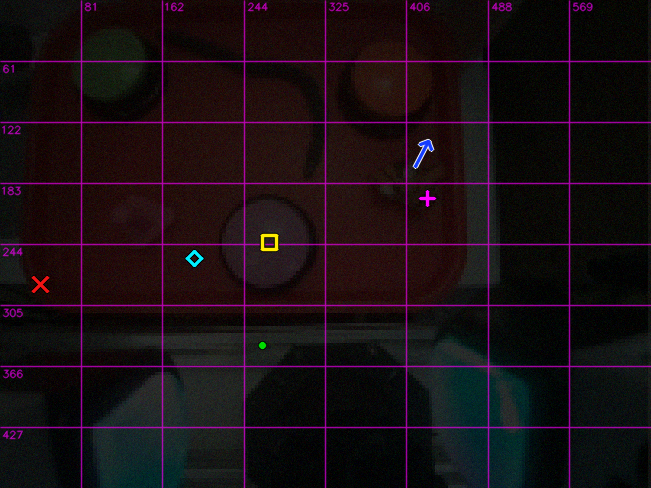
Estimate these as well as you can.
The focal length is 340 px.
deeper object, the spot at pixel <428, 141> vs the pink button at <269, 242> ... The spot at pixel <428, 141>
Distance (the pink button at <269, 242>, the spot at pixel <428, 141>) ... 181 millimeters
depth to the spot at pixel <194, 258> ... 298 millimeters
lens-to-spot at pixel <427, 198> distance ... 278 millimeters
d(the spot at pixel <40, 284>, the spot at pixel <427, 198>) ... 342 millimeters
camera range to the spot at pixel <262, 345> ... 288 millimeters
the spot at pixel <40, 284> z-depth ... 278 millimeters
